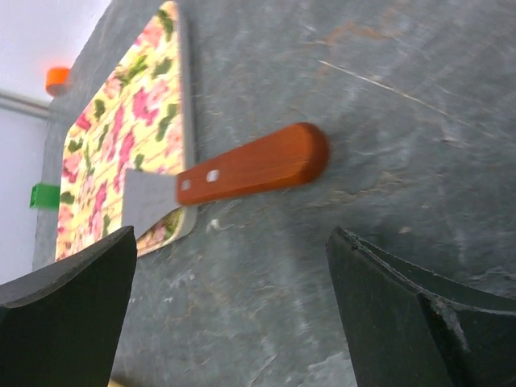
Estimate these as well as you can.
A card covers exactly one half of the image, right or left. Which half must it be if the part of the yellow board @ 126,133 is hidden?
Left.
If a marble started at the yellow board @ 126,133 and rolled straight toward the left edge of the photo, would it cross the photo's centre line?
No.
